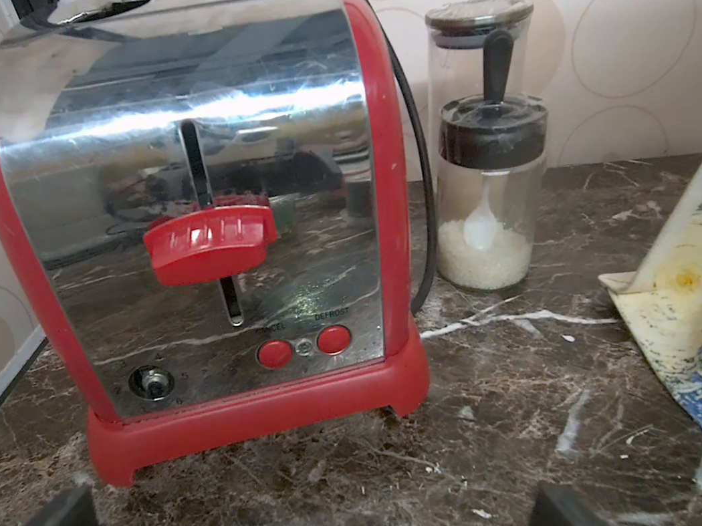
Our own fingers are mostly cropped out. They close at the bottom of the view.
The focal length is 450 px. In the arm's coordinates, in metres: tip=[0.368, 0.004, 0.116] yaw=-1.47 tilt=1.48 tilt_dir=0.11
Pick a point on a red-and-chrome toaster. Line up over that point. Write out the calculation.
Red-and-chrome toaster: pixel (197, 204)
Spot straight below the gripper: below the image
Error right in the image ≈ -0.039 m
Error up in the image ≈ 0.097 m
Image right, in the arm's axes = (cos(yaw), sin(yaw)) = (cos(-1.47), sin(-1.47)) = (0.101, -0.995)
Image up, in the arm's axes = (-sin(yaw), cos(yaw)) = (0.995, 0.101)
Move = error right × image right + error up × image up = -0.039 × (0.101, -0.995) + 0.097 × (0.995, 0.101) = (0.093, 0.049) m
Goal = tip + move = (0.368, 0.004) + (0.093, 0.049) = (0.461, 0.053) m
Distance to move = √(0.093² + 0.049²) = 0.105 m
Lined up before the move (within 0.02 m)? 0.105 ≥ 0.02, so no
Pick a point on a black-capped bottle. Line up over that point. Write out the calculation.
Black-capped bottle: pixel (487, 190)
Spot straight below the gripper: below the image
Error right in the image ≈ 0.102 m
Error up in the image ≈ 0.197 m
Image right, in the arm's axes = (cos(yaw), sin(yaw)) = (cos(-1.47), sin(-1.47)) = (0.101, -0.995)
Image up, in the arm's axes = (-sin(yaw), cos(yaw)) = (0.995, 0.101)
Move = error right × image right + error up × image up = 0.102 × (0.101, -0.995) + 0.197 × (0.995, 0.101) = (0.206, -0.082) m
Goal = tip + move = (0.368, 0.004) + (0.206, -0.082) = (0.574, -0.078) m
Distance to move = √(0.206² + (-0.082)²) = 0.222 m
Lined up before the move (within 0.02 m)? 0.222 ≥ 0.02, so no
